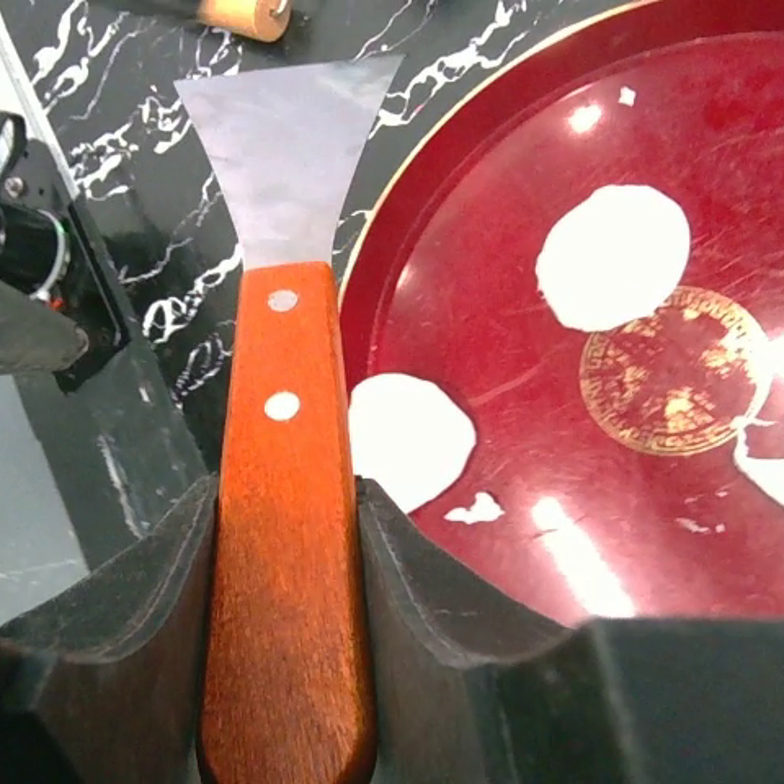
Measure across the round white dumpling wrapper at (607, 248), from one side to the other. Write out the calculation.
Real size ≈ 5.6 cm
Edges: (577, 207), (653, 309)
Size in the image = √((653 - 577)² + (309 - 207)²) = 127 px
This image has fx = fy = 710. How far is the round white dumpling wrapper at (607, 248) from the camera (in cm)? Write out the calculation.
Depth = focal length · real size / size in the image = 710 · 5.6 / 127 = 31.3 cm
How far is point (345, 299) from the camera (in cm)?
35.2
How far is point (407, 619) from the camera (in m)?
0.08
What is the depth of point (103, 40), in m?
0.51
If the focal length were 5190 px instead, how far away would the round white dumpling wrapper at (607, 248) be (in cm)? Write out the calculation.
Depth = focal length · real size / size in the image = 5190 · 5.6 / 127 = 228.9 cm
